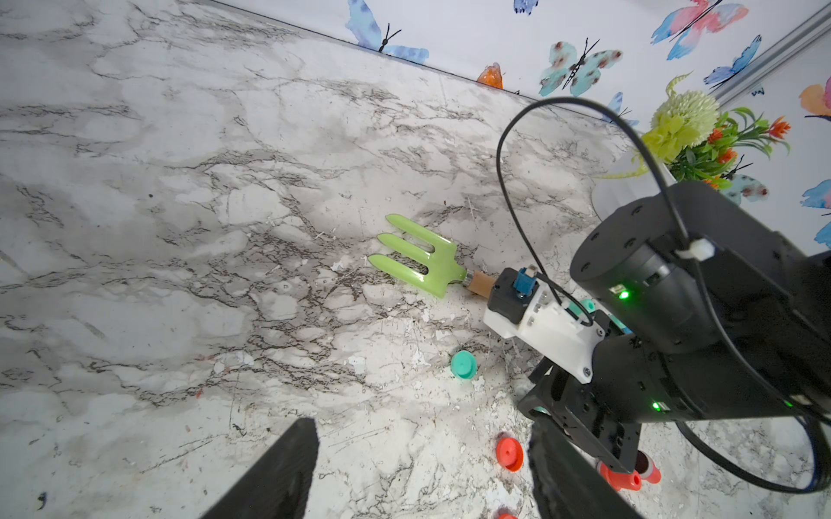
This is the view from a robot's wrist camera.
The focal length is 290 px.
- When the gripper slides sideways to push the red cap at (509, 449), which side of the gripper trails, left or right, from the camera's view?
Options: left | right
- left
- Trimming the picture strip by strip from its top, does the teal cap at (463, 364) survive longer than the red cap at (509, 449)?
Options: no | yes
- no
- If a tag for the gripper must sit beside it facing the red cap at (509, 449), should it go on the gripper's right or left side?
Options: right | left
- right
